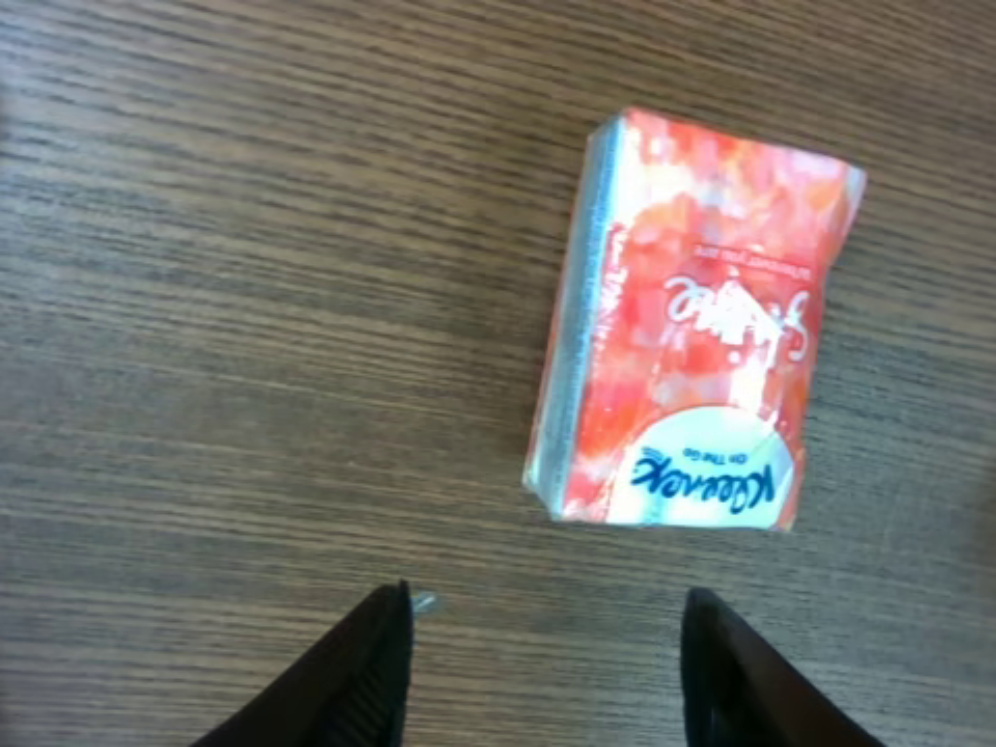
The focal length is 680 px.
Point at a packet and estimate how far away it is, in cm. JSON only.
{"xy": [714, 214], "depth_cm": 11.7}
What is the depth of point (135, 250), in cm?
13.0
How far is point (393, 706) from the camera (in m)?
0.089
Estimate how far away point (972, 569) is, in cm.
17.7
